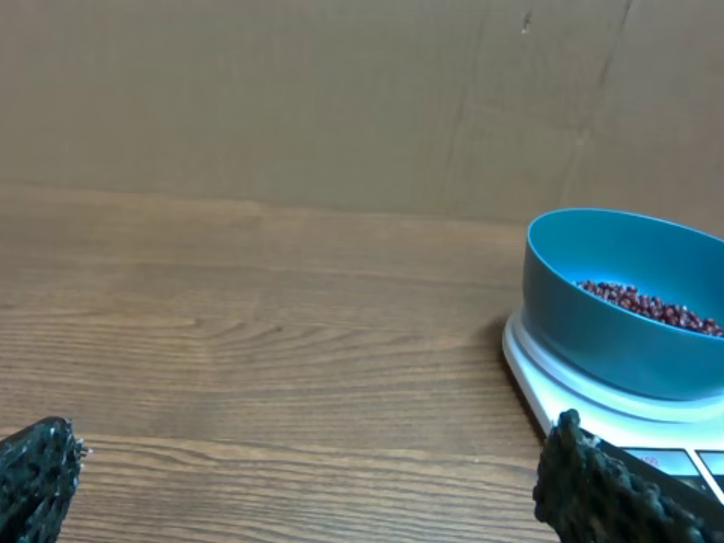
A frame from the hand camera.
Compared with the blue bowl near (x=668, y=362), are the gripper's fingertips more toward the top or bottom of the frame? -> Bottom.
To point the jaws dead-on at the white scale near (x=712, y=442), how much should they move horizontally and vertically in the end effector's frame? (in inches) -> 9.5 inches right; 6.0 inches down.
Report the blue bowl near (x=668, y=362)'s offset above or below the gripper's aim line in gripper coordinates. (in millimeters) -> 91 millimeters down.
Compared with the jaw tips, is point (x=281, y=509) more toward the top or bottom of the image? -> Bottom.
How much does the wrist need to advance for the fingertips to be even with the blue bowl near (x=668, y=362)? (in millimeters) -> Around 150 millimeters.
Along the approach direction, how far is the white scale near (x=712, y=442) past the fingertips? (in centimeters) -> Around 15.0 centimeters.
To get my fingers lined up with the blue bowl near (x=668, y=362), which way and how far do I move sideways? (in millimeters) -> 196 millimeters right.
